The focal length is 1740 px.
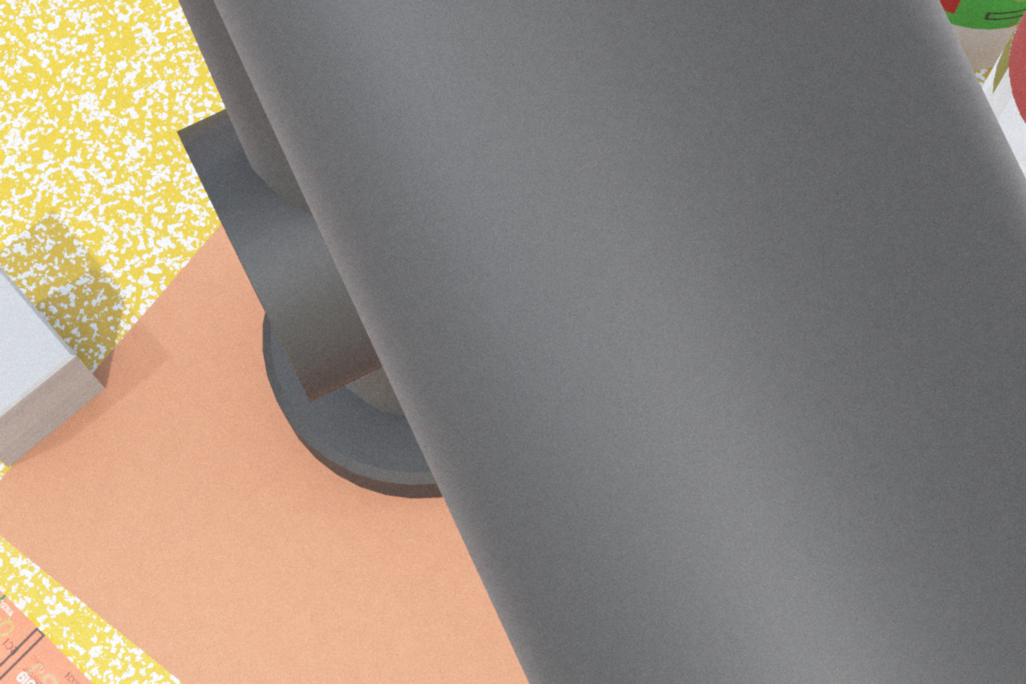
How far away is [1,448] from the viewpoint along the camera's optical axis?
28.12 inches

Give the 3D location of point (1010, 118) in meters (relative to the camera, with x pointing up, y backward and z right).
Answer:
(0.080, -0.619, 0.177)

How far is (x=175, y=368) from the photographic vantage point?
0.75 metres

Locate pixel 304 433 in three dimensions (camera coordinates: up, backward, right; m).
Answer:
(-0.037, -0.705, -0.085)

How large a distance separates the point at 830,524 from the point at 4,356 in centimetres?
58.0

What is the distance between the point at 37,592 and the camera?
721 millimetres

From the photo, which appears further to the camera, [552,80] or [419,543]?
[419,543]

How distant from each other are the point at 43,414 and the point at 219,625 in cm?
11.4

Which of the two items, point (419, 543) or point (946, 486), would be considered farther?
point (419, 543)

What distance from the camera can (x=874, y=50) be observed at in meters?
0.18

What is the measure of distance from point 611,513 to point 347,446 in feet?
1.75

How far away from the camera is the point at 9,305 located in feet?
2.31

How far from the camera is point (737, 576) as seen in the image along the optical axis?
0.17m

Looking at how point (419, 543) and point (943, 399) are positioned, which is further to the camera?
point (419, 543)

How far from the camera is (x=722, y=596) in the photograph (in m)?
0.17

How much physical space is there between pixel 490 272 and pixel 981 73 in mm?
656

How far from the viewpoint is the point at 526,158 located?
0.17m

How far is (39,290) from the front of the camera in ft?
2.49

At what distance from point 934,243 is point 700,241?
0.96 inches

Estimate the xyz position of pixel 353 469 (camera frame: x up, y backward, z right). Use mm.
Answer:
(-52, -701, -64)

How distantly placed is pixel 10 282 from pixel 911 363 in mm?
591
